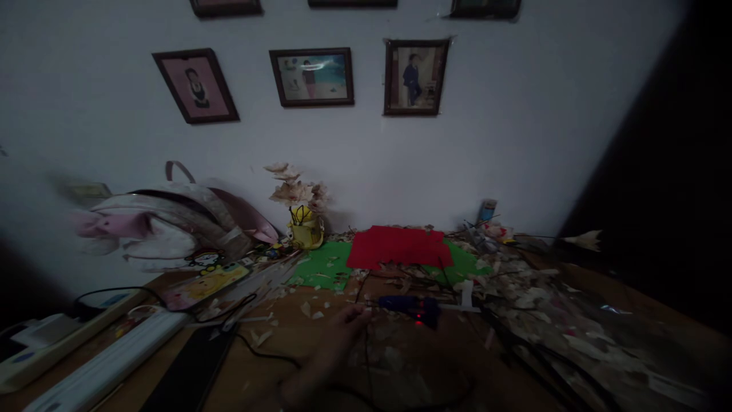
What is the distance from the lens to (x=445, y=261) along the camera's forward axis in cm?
50.6

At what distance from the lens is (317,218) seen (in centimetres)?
61.1

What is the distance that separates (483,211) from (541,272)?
268mm

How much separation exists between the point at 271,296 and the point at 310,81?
72.3 cm

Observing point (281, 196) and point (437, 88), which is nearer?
point (281, 196)

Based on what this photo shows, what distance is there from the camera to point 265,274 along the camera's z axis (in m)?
0.478

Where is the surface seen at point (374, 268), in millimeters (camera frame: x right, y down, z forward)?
(23, 239, 495)

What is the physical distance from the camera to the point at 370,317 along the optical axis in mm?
288

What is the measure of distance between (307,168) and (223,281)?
0.471 m

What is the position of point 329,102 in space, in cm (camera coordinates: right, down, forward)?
(-10.0, -37.6, 49.6)

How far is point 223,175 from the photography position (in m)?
0.615

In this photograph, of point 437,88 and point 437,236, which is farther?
point 437,236

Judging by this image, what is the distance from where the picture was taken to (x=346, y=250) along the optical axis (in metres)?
0.586

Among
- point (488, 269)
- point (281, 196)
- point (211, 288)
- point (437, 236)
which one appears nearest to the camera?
point (281, 196)

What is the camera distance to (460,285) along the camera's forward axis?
1.346 feet

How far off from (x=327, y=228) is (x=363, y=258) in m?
0.237

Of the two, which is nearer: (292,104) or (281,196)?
(281,196)

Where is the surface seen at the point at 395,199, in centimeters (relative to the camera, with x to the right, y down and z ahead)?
(10.7, -2.1, 63.8)

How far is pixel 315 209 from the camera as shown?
0.486 m

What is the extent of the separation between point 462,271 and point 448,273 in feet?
0.129

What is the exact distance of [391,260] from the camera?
1.678 ft

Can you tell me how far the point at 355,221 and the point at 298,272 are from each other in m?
0.292

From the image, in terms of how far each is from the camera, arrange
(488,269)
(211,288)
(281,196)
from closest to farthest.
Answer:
(281,196)
(211,288)
(488,269)
